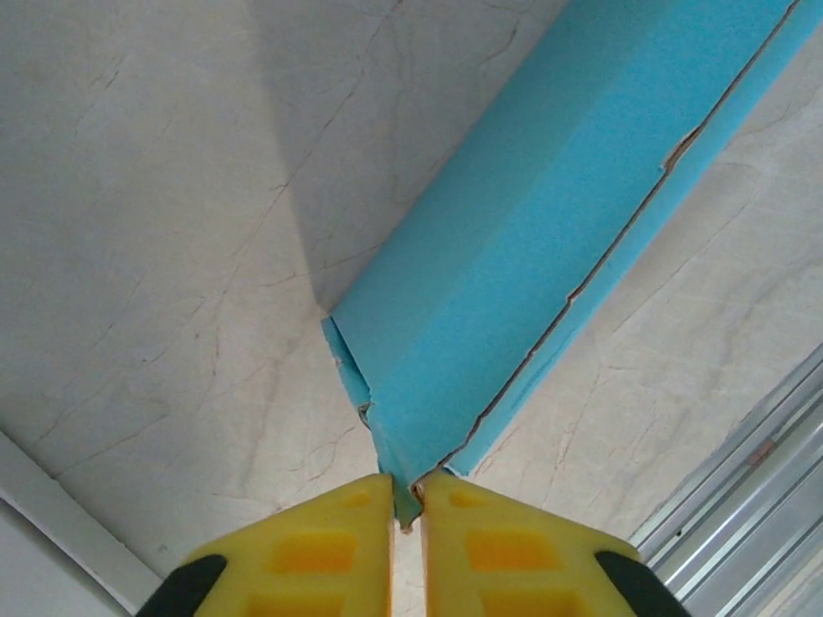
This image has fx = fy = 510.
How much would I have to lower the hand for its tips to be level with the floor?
Around 145 millimetres

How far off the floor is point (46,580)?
Around 32 millimetres

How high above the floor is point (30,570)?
Around 32 millimetres

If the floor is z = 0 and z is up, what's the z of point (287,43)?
Around 0 millimetres

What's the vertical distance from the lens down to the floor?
Around 232 millimetres

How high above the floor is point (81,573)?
Around 30 millimetres

